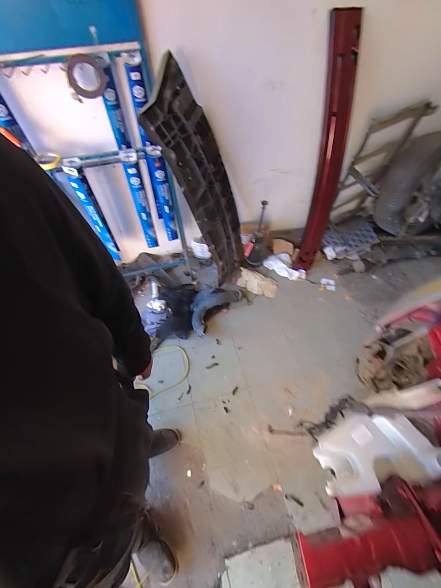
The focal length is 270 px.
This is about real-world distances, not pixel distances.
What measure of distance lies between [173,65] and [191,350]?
1.29m

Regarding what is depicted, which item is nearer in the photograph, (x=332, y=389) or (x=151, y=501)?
(x=151, y=501)

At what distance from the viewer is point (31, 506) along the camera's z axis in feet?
0.65

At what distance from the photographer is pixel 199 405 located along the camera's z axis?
4.544ft

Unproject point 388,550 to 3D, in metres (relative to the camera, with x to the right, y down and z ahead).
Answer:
(0.278, 0.424, 0.440)

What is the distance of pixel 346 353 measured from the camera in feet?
4.91

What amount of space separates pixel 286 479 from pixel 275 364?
0.54 m

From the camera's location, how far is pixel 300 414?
1342 millimetres

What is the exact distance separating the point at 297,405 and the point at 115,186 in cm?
138.9

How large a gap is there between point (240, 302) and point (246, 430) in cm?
70.9

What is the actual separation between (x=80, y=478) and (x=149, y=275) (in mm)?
1579

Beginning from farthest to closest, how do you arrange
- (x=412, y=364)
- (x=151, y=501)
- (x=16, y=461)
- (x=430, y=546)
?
(x=151, y=501), (x=412, y=364), (x=430, y=546), (x=16, y=461)

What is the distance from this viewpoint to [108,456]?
0.28 m

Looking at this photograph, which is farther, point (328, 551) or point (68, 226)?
point (328, 551)

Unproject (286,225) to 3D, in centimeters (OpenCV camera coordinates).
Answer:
(49.3, -51.4, 199.4)

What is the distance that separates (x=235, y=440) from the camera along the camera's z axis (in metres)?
1.30

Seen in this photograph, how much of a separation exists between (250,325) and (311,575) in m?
1.24

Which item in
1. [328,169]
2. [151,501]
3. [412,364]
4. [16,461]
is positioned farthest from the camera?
[328,169]

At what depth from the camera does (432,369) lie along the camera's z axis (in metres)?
0.57

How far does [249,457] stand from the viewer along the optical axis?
4.127 feet

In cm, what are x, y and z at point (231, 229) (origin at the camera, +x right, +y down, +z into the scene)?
(6.6, -38.9, 161.0)

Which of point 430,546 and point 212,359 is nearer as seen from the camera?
point 430,546

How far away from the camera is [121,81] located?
3.209 ft
